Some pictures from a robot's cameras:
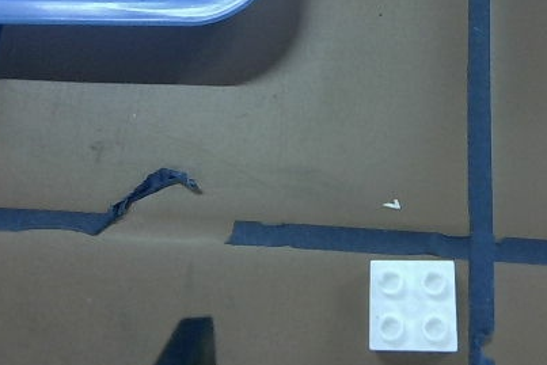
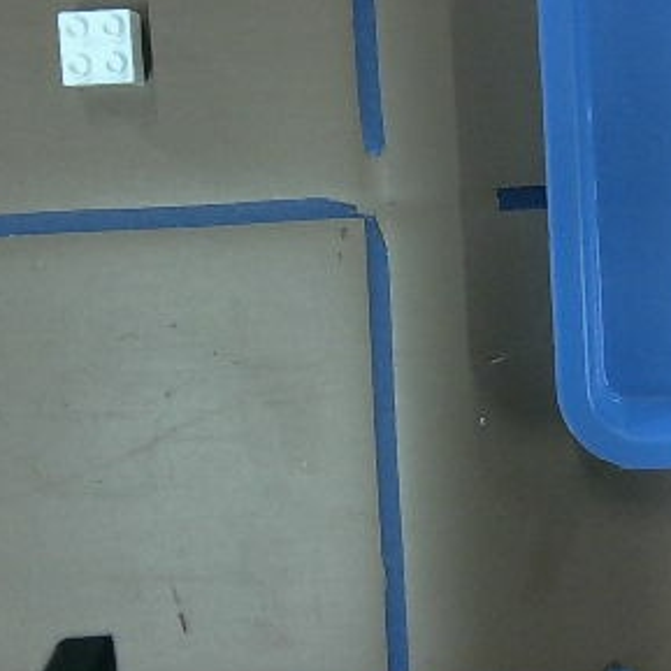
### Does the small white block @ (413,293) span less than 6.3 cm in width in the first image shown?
yes

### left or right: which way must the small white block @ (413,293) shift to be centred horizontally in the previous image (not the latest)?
left

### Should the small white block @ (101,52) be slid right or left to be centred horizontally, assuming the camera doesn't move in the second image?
right

